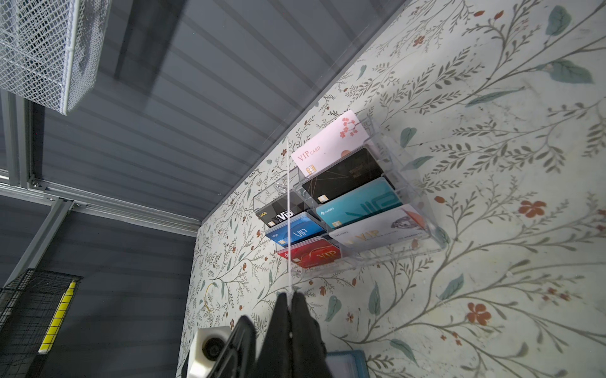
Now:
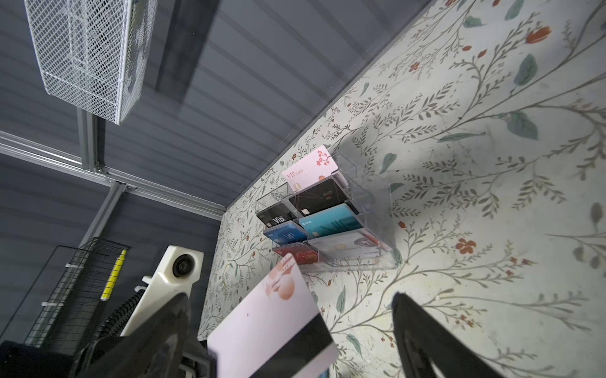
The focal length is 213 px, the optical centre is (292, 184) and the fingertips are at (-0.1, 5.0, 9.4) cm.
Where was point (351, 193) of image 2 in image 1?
[387, 165]
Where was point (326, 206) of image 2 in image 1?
[352, 186]
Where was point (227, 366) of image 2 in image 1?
out of view
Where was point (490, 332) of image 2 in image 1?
[595, 303]
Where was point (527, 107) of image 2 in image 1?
[570, 54]
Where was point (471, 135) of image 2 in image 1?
[507, 92]
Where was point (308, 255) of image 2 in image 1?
[324, 253]
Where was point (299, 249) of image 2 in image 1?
[314, 246]
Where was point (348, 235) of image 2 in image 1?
[385, 216]
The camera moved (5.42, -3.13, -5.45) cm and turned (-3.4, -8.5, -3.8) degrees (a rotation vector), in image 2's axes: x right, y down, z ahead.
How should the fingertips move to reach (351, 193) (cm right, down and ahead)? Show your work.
Same point in image 1: (387, 165)
Lens distortion: small
Without the rotation = (387, 165) rotated by (3.4, 8.5, 3.8) degrees = (430, 158)
Shift in x = 430 - 351 = 79 px
Pixels from centre = 430 - 292 = 138 px
Depth = (focal length * move right - pixels from centre * move ahead) / shift = (213 * 5.42 - 138 * (-5.45)) / 79 = (1154.46 - (-752.1)) / 79 = 1906.56 / 79 = 24.1 cm
Right of the camera = (x - centre x) * depth / focal length = (351 - 292) * 24.1 / 213 = 6.7 cm
Down from the camera = (y - centre y) * depth / focal length = (193 - 184) * 24.1 / 213 = 1.0 cm
Offset = (right, down, depth) - fingertips = (6.7, 1.0, 24.1) - (-0.1, 5.0, 9.4) = (6.8, -4.0, 14.7) cm
Between the fingers? no
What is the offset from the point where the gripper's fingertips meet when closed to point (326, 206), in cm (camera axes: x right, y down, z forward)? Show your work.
Same point in image 1: (352, 186)
Lens distortion: small
Without the rotation = (352, 186) rotated by (3.4, 8.5, 3.8) degrees = (388, 178)
Shift in x = 388 - 326 = 62 px
Pixels from centre = 388 - 292 = 96 px
Depth = (focal length * move right - pixels from centre * move ahead) / shift = (213 * 5.42 - 96 * (-5.45)) / 62 = (1154.46 - (-523.2)) / 62 = 1677.66 / 62 = 27.1 cm
Right of the camera: about 4.2 cm
Down from the camera: about 2.6 cm
Offset = (right, down, depth) - fingertips = (4.2, 2.6, 27.1) - (-0.1, 5.0, 9.4) = (4.3, -2.4, 17.7) cm
Between the fingers? no
